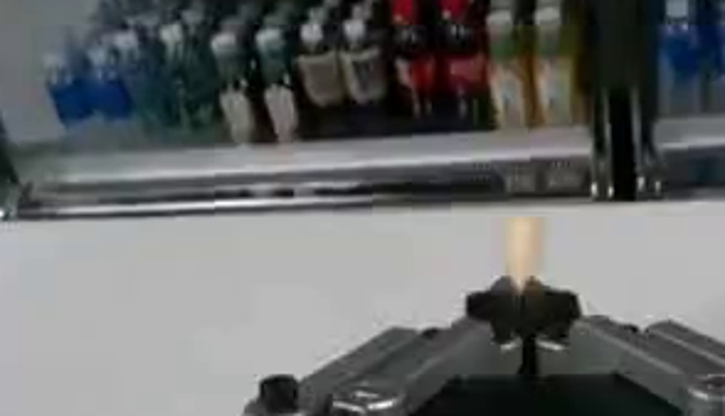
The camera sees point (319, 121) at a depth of 1.32 m.
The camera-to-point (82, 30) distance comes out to 1.49 m.
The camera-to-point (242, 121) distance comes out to 1.34 m.
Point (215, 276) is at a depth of 0.43 m.
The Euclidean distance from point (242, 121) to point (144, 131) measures 0.18 m.
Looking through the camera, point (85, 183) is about 1.42 m away.
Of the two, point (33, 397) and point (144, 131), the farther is point (144, 131).
